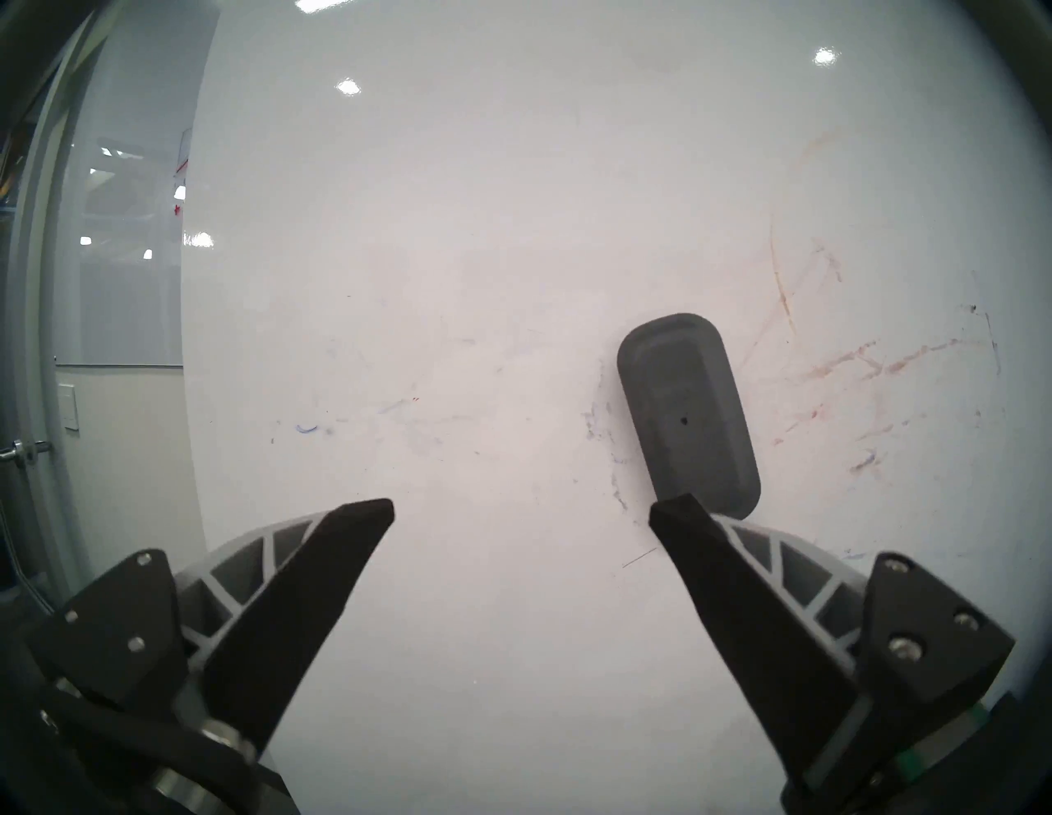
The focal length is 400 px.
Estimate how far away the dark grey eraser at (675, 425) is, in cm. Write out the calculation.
Actual size ≈ 5.9 cm
Edge pixels: (638, 437), (741, 406)
Apparent size = √((741 - 638)² + (437 - 406)²) = 108 px
Depth = focal length × actual size / apparent size = 400 × 5.9 / 108 = 21.9 cm
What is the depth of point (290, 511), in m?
0.32
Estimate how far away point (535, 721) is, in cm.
29.3
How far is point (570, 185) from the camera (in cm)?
23.5
